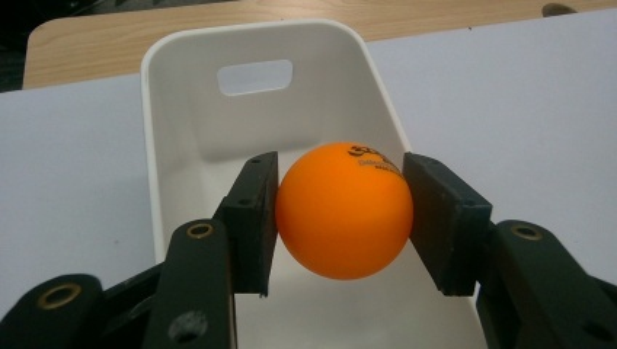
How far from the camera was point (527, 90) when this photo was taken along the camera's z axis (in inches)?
11.02

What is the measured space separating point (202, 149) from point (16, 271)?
0.129 meters

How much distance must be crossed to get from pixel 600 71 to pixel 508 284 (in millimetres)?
354

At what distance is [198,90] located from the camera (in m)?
0.168

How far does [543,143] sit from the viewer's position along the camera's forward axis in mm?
255

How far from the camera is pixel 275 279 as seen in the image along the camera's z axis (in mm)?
195

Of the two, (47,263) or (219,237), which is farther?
(47,263)

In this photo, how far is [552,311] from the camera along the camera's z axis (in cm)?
5.1

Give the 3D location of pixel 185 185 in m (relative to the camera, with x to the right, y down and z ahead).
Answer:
(-0.066, 0.006, 0.170)

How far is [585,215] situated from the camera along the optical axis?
0.229m

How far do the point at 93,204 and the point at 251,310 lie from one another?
12.4 cm

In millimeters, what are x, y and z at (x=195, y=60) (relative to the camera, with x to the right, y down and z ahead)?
(-54, -55, 151)

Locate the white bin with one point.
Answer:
[175, 146]

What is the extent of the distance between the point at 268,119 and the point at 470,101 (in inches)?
7.12

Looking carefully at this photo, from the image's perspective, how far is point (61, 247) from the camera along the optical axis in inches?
7.59

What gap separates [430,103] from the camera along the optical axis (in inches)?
10.44

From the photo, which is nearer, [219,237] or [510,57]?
[219,237]
